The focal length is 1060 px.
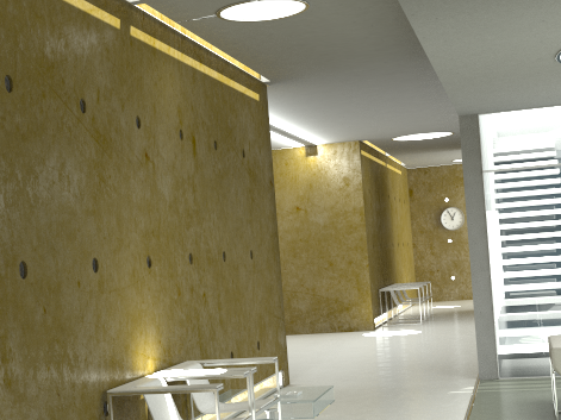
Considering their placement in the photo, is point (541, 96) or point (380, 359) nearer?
point (541, 96)

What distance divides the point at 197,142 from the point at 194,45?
859 millimetres

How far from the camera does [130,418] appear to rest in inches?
270

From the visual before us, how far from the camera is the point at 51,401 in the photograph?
225 inches

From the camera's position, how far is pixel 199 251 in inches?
343

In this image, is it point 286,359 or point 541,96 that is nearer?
point 541,96

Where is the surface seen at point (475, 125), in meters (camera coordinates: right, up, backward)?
(1.97, 0.85, -11.00)

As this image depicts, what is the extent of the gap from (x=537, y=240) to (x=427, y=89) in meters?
3.04

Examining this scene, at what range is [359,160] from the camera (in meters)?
18.5

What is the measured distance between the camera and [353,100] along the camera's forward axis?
13533mm

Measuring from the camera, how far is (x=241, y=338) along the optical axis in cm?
976

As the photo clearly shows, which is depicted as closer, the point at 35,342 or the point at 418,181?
the point at 35,342

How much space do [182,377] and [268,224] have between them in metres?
4.37

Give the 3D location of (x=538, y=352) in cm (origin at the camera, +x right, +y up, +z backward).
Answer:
(258, -144, -1081)

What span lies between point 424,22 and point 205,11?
229cm

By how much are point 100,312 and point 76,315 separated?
370mm

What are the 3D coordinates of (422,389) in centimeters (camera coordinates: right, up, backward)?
(139, -177, -1045)

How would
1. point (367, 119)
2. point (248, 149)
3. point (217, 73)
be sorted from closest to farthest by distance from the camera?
point (217, 73)
point (248, 149)
point (367, 119)

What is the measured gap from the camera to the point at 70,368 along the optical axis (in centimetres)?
601

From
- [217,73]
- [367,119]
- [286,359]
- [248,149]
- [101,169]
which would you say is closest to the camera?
[101,169]

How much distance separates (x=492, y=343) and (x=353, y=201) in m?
7.75

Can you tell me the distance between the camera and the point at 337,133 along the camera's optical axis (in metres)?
17.2

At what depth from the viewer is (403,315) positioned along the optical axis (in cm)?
2160
